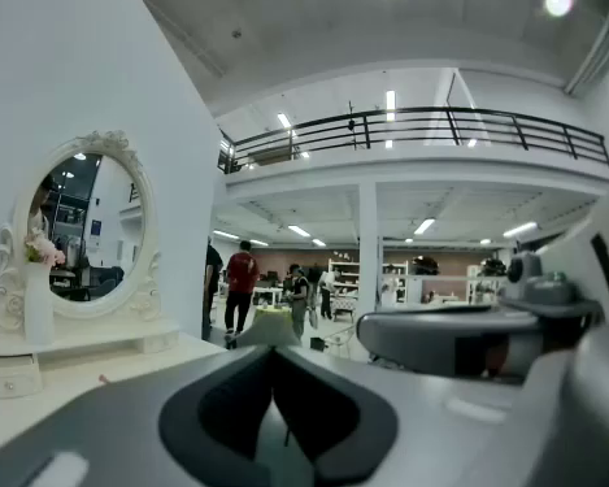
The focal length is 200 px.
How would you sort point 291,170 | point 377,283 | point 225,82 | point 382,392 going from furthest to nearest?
1. point 225,82
2. point 291,170
3. point 377,283
4. point 382,392

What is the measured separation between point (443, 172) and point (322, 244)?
11.638 feet

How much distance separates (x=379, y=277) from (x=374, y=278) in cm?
7.7

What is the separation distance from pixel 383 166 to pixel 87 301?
10.673 feet

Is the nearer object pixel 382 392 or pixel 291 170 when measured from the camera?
pixel 382 392

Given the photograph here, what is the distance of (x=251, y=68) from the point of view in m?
3.508

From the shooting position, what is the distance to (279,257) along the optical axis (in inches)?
221.78

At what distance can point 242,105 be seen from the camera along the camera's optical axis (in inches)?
161.61

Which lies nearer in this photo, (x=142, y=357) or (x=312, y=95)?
(x=142, y=357)

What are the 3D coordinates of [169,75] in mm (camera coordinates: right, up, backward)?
(-679, 929, -702)

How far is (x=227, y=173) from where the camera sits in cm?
383.6

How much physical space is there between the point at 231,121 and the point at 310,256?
4.318 meters

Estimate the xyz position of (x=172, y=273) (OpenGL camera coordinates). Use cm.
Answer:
(-63.5, -14.6, -79.8)

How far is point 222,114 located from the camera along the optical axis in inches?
167.91

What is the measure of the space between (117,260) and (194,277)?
1.399 ft

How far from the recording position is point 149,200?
668 millimetres

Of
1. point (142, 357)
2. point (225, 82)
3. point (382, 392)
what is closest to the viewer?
point (382, 392)

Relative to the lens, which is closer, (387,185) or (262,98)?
(387,185)

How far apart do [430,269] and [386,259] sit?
2710mm

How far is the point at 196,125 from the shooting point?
949 mm

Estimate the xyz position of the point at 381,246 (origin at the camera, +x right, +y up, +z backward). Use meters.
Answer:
(1.014, -0.032, -2.570)

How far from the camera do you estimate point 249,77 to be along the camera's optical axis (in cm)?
365.9

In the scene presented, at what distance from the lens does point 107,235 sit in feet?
1.784
